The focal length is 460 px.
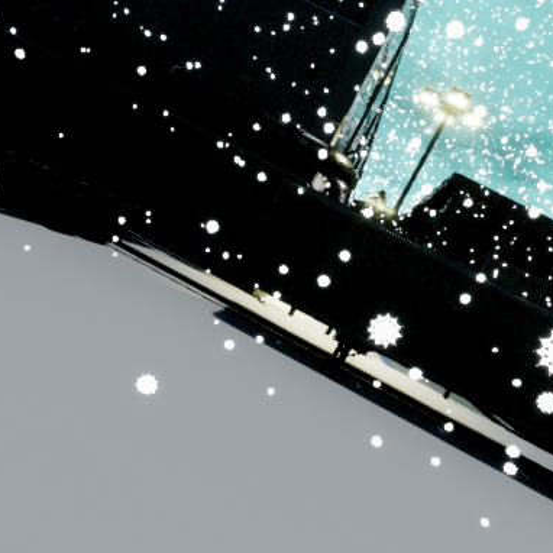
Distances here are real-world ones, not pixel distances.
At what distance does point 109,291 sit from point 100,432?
546 centimetres

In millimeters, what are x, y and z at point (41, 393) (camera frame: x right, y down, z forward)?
(-2217, 1108, 4186)

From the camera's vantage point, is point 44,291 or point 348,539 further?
point 44,291

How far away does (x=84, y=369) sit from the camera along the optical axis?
16.8ft

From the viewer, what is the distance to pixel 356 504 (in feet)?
17.3

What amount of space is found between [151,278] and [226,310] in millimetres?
2479

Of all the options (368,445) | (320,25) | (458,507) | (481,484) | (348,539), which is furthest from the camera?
(320,25)

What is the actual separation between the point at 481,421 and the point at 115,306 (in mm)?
14216

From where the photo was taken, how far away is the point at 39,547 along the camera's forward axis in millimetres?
2523

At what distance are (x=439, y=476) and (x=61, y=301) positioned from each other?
7.16m

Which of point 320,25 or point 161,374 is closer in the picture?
point 161,374

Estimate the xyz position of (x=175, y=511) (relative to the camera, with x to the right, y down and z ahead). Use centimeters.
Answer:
(-80, 188, 347)

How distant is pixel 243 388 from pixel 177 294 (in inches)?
223

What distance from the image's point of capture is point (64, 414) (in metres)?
4.02

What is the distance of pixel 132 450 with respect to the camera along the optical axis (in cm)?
402

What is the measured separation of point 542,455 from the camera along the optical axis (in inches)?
643

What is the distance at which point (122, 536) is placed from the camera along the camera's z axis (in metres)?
2.94

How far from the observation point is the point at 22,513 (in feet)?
8.89

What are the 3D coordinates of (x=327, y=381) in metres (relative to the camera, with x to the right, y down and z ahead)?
(1.27, 2.66, 11.38)

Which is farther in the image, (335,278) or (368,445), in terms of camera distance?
(335,278)

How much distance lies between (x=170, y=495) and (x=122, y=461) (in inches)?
20.6

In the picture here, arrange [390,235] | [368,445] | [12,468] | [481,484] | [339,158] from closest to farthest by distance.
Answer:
[12,468] → [368,445] → [481,484] → [390,235] → [339,158]

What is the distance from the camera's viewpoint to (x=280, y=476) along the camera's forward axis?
4.96 metres
